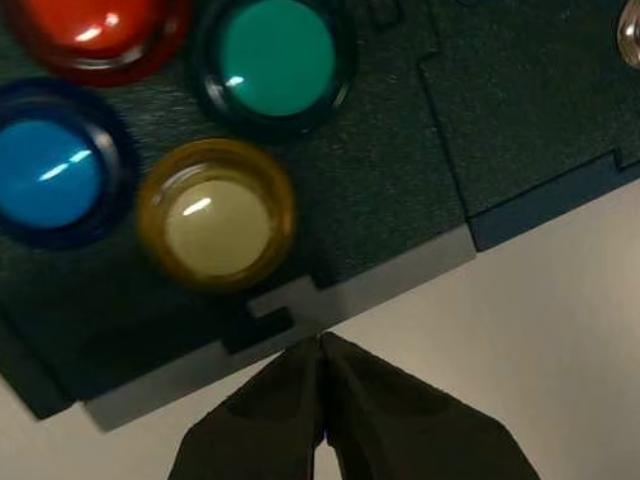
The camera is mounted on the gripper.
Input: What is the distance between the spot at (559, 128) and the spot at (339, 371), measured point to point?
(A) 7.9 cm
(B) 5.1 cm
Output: A
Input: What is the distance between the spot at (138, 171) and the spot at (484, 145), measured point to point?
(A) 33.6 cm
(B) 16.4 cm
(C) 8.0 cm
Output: C
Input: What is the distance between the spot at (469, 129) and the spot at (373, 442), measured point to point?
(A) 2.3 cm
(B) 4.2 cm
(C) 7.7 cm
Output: C
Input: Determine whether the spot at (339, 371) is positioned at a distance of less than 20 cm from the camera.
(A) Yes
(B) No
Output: A
